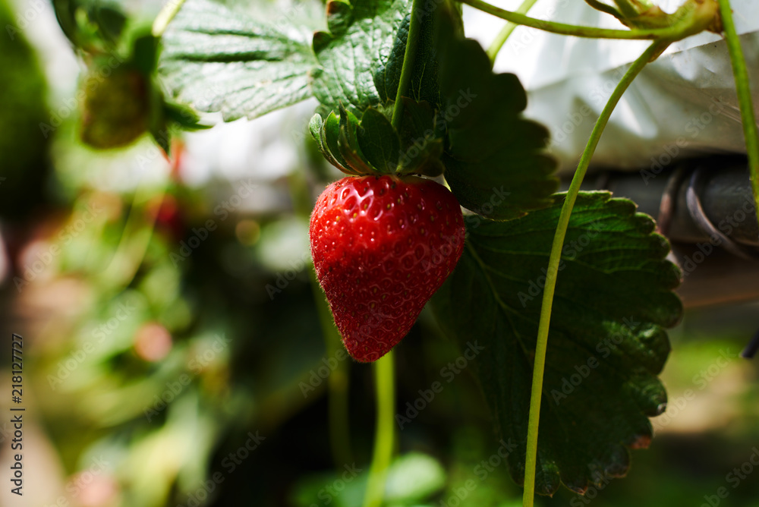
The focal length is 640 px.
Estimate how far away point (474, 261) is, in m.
0.177
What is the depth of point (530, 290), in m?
0.167
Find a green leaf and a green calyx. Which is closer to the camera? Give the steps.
Green leaf: at (578, 338), depth ≈ 16.7 cm
Green calyx: at (382, 140), depth ≈ 13.0 cm
Comparison: 13.0 < 16.7
Closer to the camera: green calyx
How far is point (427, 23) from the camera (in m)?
0.130
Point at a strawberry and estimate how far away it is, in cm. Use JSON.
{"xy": [383, 254], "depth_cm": 13.6}
